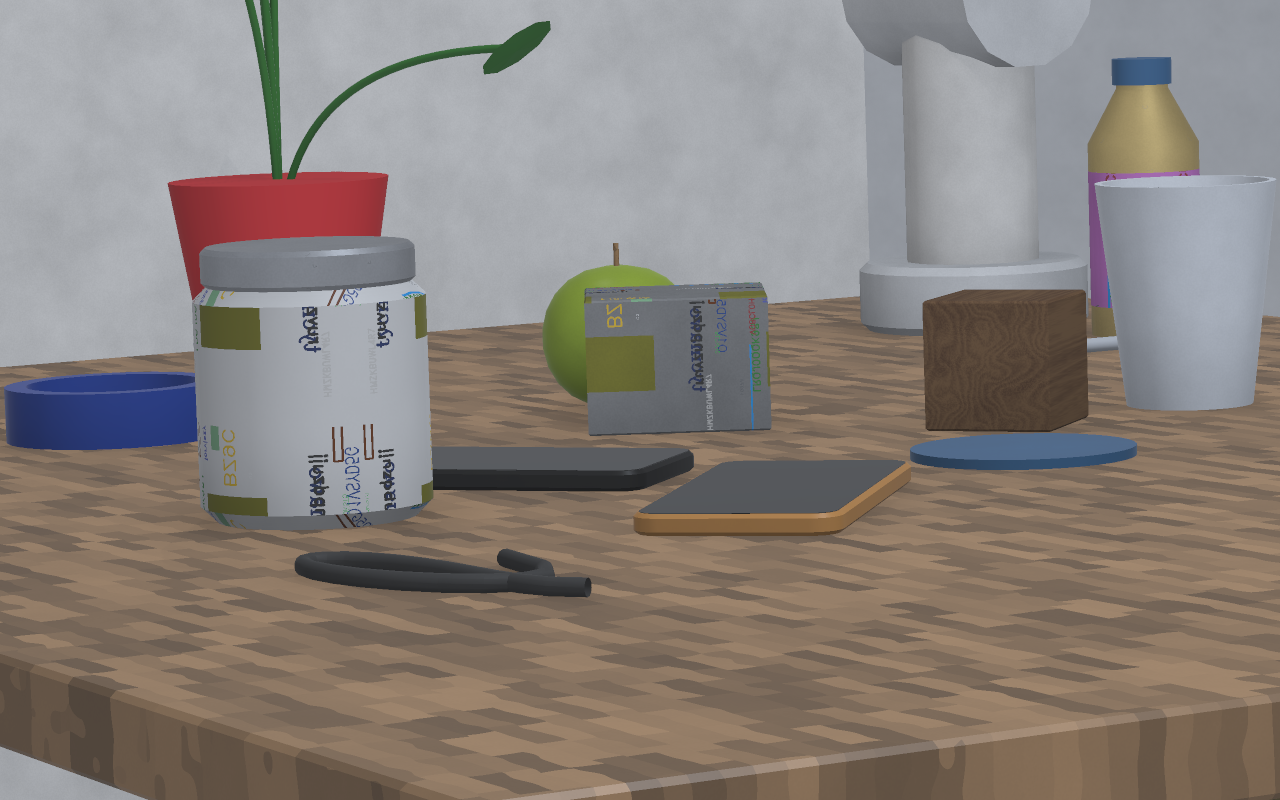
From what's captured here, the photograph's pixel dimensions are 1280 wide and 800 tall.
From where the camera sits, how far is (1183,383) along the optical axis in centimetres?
208.5

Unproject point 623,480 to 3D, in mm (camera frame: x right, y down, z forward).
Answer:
(-6, 31, 1869)

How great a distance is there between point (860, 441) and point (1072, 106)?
3.642 m

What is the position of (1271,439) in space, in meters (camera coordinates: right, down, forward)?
(0.258, 0.016, 1.971)

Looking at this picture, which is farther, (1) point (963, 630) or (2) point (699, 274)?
(2) point (699, 274)

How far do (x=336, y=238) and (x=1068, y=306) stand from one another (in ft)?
1.186

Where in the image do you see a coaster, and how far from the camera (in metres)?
[1023, 451], 1.924 metres

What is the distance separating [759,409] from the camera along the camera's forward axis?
206.4 centimetres

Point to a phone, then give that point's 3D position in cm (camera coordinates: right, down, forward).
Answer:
(774, 498), at (4.9, 3.6, 176.9)

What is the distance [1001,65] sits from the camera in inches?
96.98

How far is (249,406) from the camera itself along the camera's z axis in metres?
1.782

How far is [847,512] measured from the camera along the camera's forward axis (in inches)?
68.41

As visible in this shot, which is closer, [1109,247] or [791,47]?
[1109,247]

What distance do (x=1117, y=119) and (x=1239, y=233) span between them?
0.352 metres

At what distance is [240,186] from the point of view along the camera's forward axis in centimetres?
230.8

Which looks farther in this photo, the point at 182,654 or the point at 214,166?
the point at 214,166

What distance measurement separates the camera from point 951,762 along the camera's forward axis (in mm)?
1307

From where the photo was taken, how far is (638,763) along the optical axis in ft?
4.220

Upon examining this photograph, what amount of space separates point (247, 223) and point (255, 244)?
494mm
